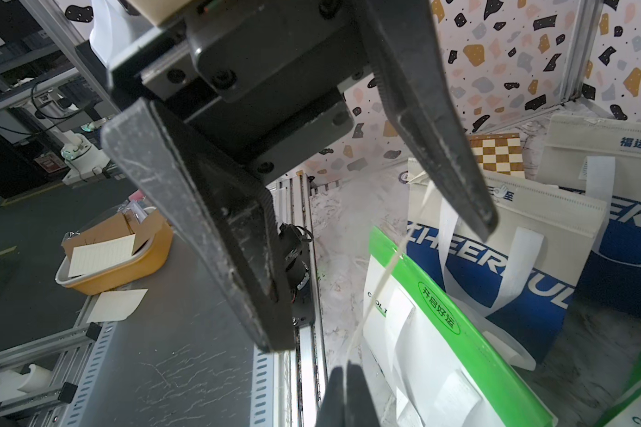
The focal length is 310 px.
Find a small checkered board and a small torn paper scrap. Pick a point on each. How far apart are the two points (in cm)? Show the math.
Small checkered board: pixel (497, 150), depth ≈ 67.9 cm
Small torn paper scrap: pixel (92, 258), depth ≈ 70.6 cm
Offset across the image ≈ 93.3 cm
Depth offset = 70.6 − 67.9 = 2.7 cm
Total distance = √(offset across the image² + depth offset²) = √(93.3² + 2.7²) = 93.3 cm
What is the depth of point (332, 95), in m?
0.13
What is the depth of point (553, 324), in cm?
34.5
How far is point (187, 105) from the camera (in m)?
0.12
